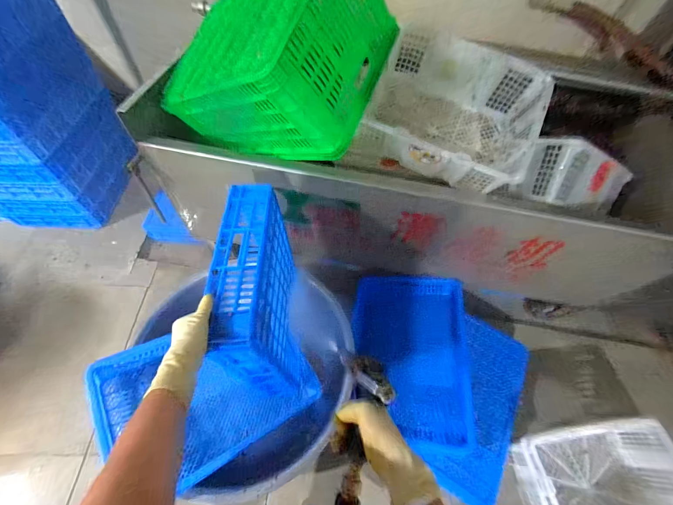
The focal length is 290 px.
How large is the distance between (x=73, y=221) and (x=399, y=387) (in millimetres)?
1557

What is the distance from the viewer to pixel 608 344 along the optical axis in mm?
1222

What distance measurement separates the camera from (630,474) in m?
0.93

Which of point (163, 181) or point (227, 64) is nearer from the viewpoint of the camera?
point (227, 64)

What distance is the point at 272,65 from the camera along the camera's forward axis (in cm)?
52.7

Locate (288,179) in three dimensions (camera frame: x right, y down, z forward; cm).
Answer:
(-14.8, -22.5, 88.0)

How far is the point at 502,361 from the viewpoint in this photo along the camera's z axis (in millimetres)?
1010

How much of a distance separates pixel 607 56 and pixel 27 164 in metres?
2.43

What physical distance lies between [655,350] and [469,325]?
32.40 inches

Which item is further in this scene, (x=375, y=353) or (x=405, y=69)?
(x=375, y=353)

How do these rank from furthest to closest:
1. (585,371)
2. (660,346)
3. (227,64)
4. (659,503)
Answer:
(585,371), (660,346), (659,503), (227,64)

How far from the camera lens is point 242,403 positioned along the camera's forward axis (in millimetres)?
885

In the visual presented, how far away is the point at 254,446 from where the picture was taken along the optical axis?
2.761 feet

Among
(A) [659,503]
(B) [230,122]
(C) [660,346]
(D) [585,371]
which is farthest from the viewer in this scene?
(D) [585,371]

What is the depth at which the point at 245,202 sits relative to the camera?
0.66 metres

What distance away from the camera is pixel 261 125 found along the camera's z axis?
0.71 meters

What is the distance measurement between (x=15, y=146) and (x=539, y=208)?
67.93 inches

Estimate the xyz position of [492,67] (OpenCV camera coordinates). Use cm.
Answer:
(44.0, -51.9, 80.1)

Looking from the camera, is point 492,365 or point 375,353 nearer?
point 492,365

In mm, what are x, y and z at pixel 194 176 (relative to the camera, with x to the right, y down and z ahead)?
(-509, -271, 1022)

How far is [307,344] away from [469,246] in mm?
664

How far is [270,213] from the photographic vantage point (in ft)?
2.20

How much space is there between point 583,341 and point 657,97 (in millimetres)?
993
